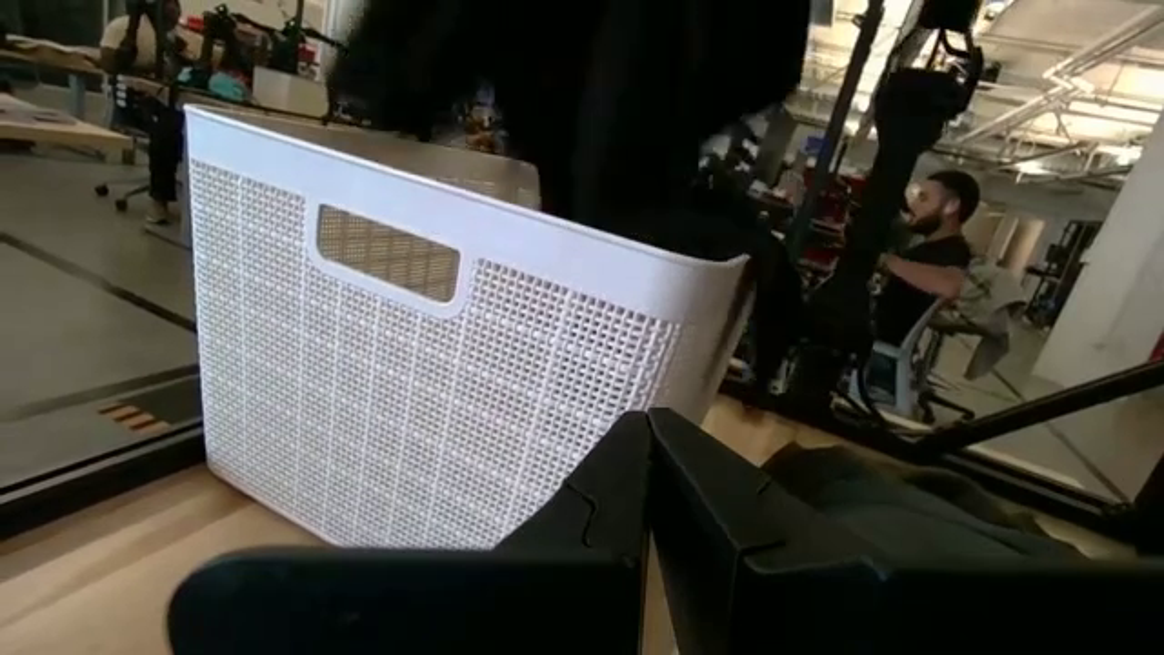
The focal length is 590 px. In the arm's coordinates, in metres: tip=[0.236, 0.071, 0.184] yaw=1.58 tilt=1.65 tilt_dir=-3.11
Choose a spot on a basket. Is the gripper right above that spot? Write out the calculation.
Basket: pixel (419, 364)
Going straight down, the gripper lands: below the image
Error right in the image ≈ -0.078 m
Error up in the image ≈ 0.163 m
Image right, in the arm's axes = (cos(yaw), sin(yaw)) = (cos(1.58), sin(1.58)) = (-0.009, 1.000)
Image up, in the arm's axes = (-sin(yaw), cos(yaw)) = (-1.000, -0.009)
Move = error right · image right + error up · image up = -0.078 · (-0.009, 1.000) + 0.163 · (-1.000, -0.009) = (-0.162, -0.079) m
New position = tip + move = (0.236, 0.071) + (-0.162, -0.079) = (0.074, -0.008) m
Length of the move = √((-0.162)² + (-0.079)²) = 0.180 m
Lined up (within 0.02 m)? 0.180 ≥ 0.02, so no
